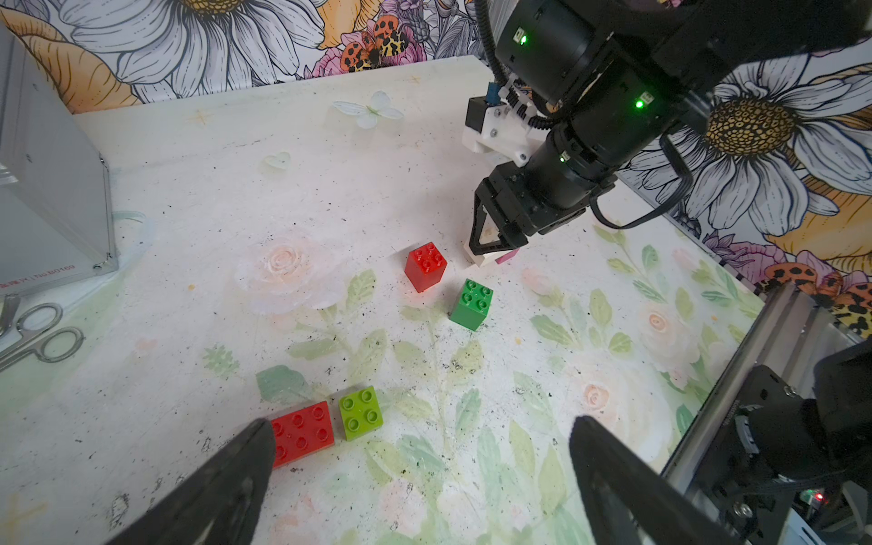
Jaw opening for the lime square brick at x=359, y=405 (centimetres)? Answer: approximately 3.1 centimetres
